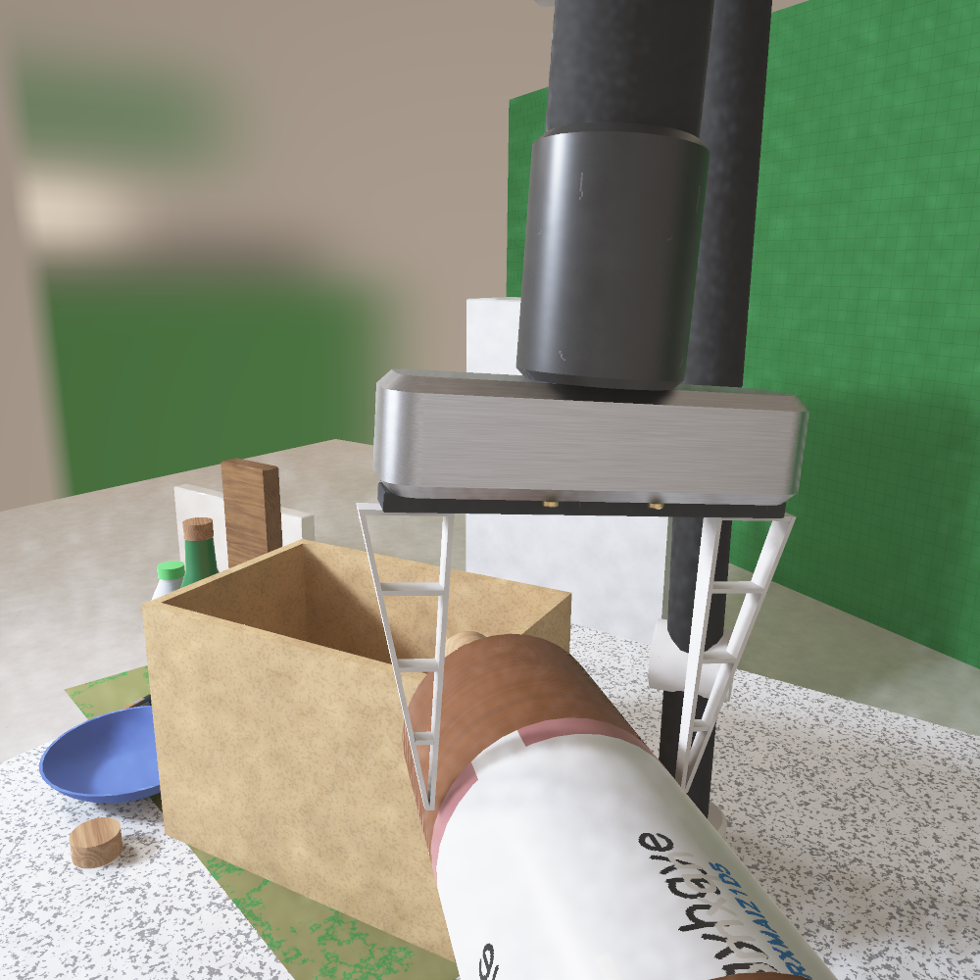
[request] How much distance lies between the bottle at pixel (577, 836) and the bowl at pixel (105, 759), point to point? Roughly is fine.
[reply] 0.78 meters
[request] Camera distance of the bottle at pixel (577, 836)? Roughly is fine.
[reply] 0.23 meters
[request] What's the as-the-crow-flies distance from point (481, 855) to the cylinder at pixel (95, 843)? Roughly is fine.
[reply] 0.60 meters
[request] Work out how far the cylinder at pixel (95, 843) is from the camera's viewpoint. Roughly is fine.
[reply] 0.71 meters
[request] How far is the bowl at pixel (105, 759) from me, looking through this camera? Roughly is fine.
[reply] 0.86 meters
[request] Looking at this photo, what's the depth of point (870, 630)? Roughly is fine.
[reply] 3.47 meters
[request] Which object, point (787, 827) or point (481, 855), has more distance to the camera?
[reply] point (787, 827)
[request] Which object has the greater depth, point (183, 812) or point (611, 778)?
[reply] point (183, 812)
